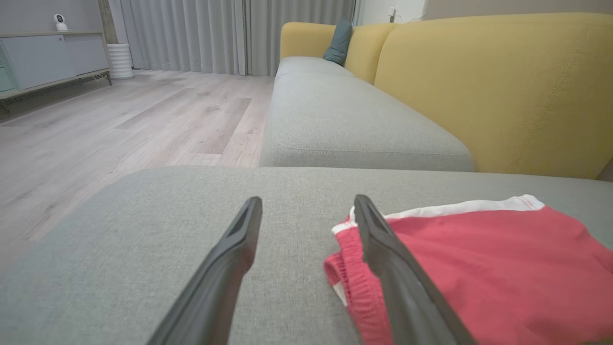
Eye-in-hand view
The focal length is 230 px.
### Camera-wise, the spot at x=53, y=313 or the spot at x=168, y=232, which is closer?
The spot at x=53, y=313

### At what distance from the camera does the spot at x=162, y=140 appear?
1300 mm

### Camera-wise, the spot at x=449, y=177 or the spot at x=298, y=133, which is closer?
The spot at x=449, y=177

### What's the distance to the spot at x=85, y=250 from the camera position?
223 mm

### What's the camera depth reading for the spot at x=62, y=255?
218 mm

### Find the real distance, not the image one, between the spot at x=53, y=313 and the spot at x=62, y=255.
73 mm

### In three-dimensional space, how far apart are the spot at x=298, y=133 and the spot at x=85, y=250?
453 mm

### Distance of the spot at x=162, y=140 relative to the spot at x=168, y=232?
1280 mm

